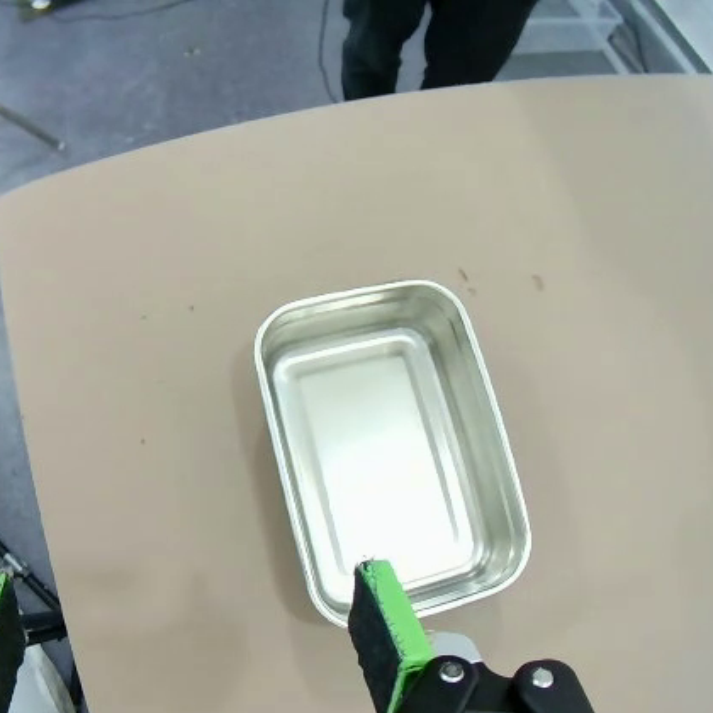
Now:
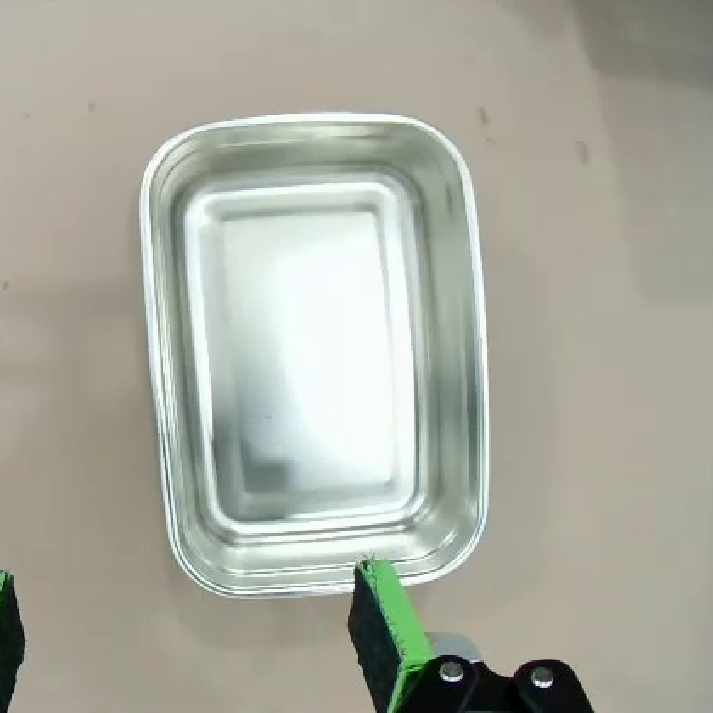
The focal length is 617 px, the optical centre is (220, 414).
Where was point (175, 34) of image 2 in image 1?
[242, 249]
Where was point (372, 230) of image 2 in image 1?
[403, 368]
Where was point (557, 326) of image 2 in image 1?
[547, 408]
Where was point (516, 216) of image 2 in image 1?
[500, 338]
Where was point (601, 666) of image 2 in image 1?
[658, 666]
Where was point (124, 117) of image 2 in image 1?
[216, 312]
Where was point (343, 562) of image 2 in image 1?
[434, 607]
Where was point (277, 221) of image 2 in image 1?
[337, 372]
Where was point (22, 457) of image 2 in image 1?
[166, 573]
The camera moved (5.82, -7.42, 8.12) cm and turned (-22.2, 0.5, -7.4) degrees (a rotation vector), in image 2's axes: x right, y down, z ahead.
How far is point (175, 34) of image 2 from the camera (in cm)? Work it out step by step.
In image 1: (242, 249)
Lens distortion: too large to triangulate
Depth by eye ≈ 26.1 cm
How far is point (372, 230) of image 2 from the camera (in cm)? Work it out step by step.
In image 1: (403, 368)
Lens distortion: too large to triangulate
Depth by eye ≈ 27.0 cm
